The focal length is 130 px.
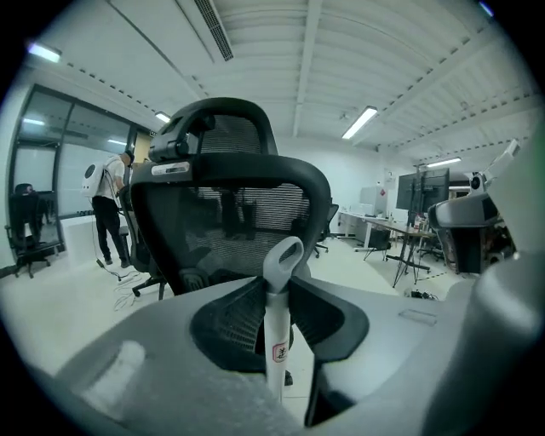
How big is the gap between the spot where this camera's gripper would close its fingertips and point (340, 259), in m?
2.348

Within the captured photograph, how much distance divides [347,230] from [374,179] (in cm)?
166.9

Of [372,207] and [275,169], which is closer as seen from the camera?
[275,169]

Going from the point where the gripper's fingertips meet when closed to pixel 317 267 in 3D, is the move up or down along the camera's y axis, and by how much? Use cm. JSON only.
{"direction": "down", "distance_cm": 72.1}

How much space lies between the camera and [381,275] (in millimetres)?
1443

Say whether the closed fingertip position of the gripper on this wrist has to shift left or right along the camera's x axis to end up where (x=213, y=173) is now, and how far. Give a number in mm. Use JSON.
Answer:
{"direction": "left", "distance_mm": 102}

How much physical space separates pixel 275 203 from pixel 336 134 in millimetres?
3769

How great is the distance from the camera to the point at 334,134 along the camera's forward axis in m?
2.918

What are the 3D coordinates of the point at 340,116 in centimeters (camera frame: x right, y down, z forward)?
(137.0, -207.9, 214.4)

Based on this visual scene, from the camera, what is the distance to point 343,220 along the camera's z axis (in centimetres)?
329.2

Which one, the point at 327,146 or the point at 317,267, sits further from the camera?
the point at 327,146

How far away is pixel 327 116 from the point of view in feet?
7.338

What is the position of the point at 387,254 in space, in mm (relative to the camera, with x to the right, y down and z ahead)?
(2392, 840, 2149)

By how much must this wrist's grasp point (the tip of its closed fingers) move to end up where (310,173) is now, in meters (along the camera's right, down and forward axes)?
(0.044, -0.115, 0.072)

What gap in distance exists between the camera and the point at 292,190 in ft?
0.664

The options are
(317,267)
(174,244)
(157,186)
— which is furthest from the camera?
(317,267)

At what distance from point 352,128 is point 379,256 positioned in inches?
101.33

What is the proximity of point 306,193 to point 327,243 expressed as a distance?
119.24 inches

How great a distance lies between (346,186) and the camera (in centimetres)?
318.2

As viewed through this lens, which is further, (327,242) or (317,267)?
(327,242)

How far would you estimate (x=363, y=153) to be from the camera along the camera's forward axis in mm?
3036

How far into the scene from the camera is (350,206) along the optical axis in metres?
2.802

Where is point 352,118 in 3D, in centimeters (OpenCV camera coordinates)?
(164.1, -205.1, 211.9)

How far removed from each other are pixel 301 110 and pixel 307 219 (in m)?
2.736

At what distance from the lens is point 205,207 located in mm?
229

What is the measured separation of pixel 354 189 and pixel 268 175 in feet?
12.302

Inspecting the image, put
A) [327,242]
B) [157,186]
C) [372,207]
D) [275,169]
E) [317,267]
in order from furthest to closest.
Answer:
[327,242] > [372,207] > [317,267] > [157,186] > [275,169]
